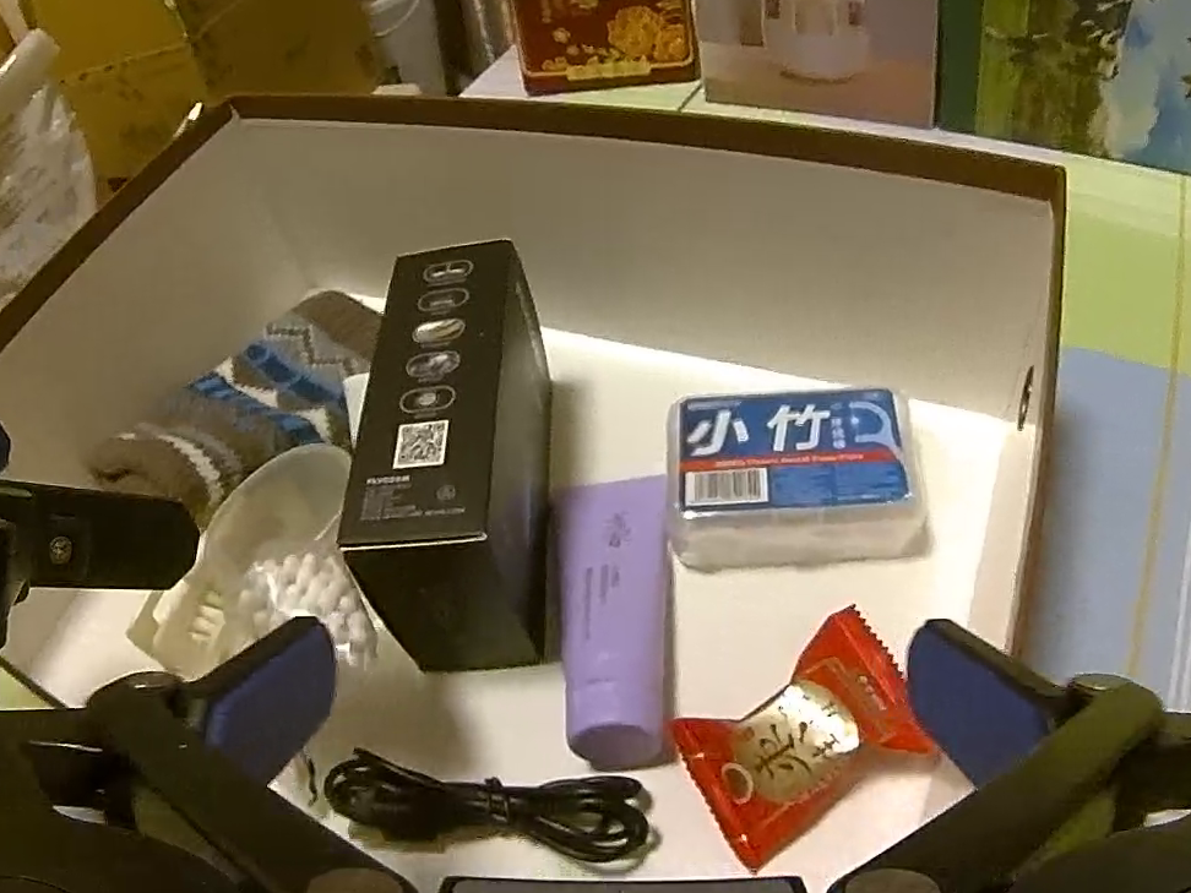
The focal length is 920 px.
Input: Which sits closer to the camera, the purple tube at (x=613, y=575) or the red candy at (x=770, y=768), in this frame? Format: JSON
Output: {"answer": "red candy"}
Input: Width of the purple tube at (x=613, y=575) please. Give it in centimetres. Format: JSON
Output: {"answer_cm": 3}
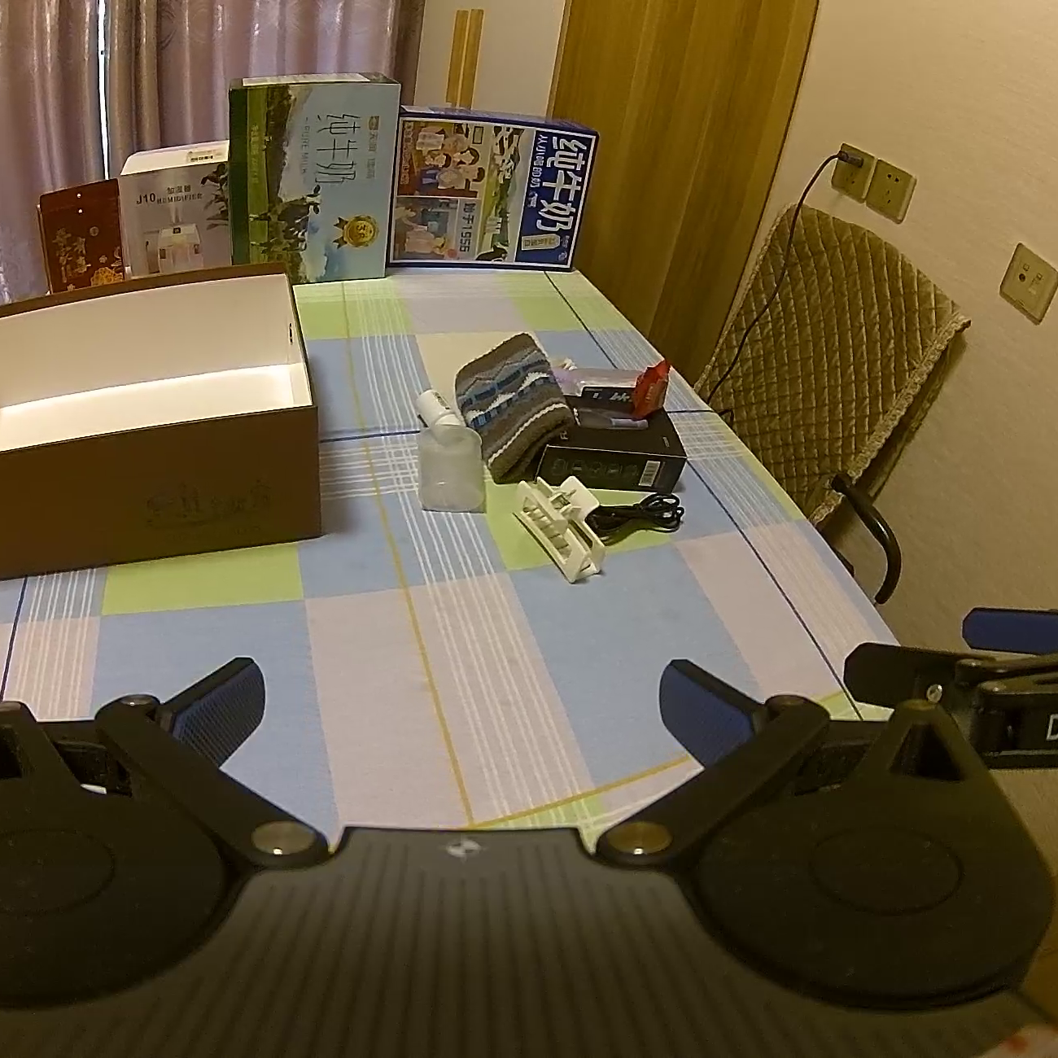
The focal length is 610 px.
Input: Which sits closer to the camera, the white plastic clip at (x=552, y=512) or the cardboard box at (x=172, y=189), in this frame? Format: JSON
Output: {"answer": "white plastic clip"}
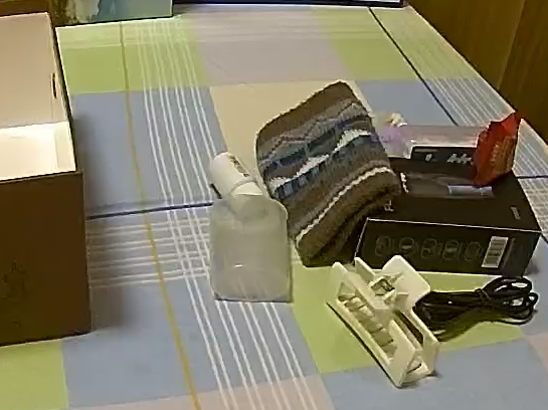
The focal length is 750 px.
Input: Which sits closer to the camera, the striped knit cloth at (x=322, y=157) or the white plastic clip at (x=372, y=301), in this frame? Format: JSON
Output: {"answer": "white plastic clip"}
